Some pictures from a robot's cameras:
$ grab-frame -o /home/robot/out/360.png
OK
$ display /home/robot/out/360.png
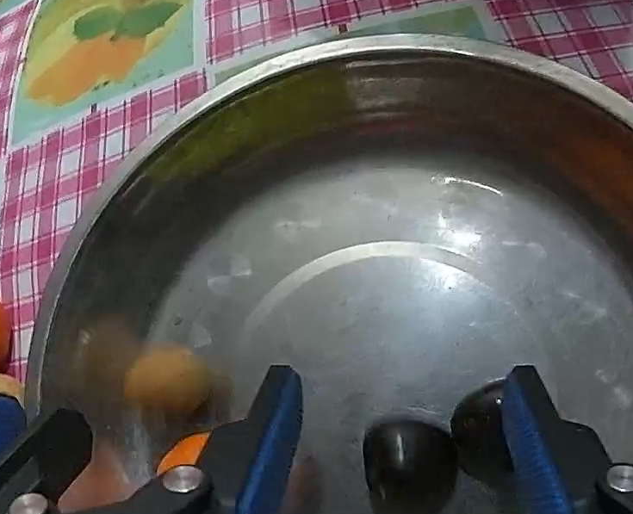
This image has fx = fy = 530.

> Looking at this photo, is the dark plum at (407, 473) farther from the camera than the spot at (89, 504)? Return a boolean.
false
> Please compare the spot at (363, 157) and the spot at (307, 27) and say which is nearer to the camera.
It looks like the spot at (363, 157) is nearer.
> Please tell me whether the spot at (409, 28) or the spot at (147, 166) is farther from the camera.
The farther one is the spot at (409, 28).
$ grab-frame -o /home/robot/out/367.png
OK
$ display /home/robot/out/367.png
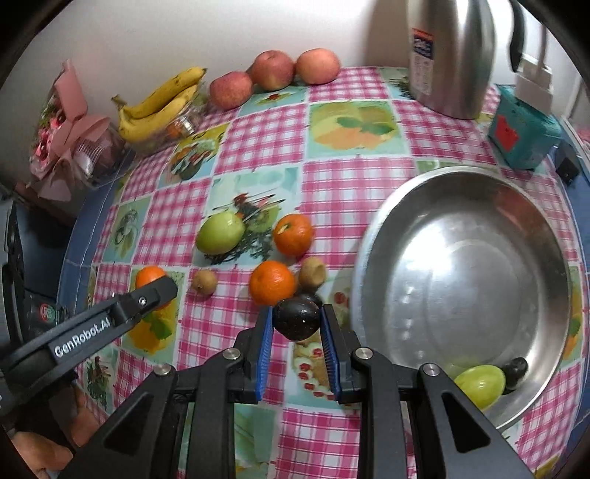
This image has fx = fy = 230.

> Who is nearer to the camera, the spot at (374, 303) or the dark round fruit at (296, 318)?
Going with the dark round fruit at (296, 318).
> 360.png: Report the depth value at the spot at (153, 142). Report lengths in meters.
0.173 meters from the camera.
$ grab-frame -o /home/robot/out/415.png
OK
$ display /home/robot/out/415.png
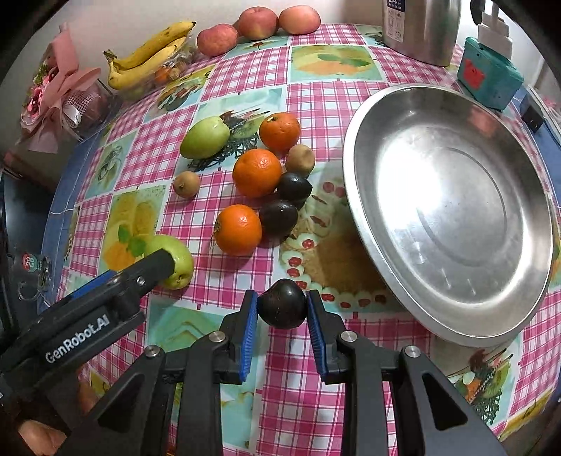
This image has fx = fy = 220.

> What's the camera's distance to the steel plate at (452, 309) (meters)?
Approximately 0.115 meters.
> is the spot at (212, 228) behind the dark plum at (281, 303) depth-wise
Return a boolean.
true
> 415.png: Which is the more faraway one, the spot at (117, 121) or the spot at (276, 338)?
The spot at (117, 121) is farther.
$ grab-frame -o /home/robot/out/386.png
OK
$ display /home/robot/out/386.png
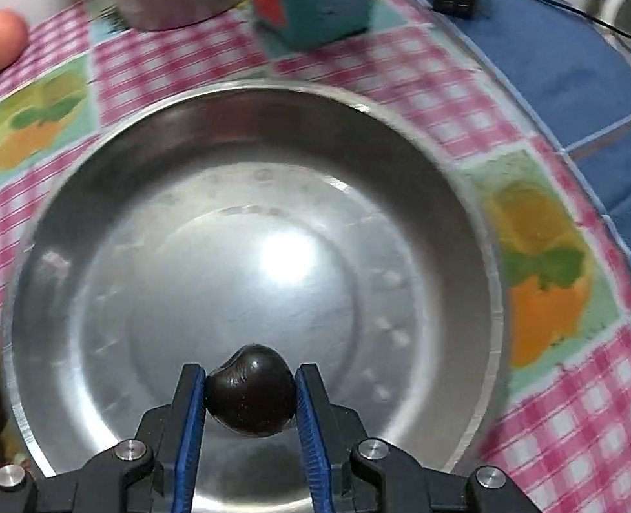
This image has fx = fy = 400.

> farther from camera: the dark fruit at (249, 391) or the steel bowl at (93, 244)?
My answer is the steel bowl.
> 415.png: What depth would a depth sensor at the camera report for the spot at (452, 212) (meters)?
Approximately 0.136 meters.
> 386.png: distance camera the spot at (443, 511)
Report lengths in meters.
Around 0.065 meters.
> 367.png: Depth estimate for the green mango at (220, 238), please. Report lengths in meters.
0.204 meters or so.
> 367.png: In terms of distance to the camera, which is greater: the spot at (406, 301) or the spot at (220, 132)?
That would be the spot at (220, 132).
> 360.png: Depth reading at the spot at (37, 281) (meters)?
Approximately 0.213 meters.
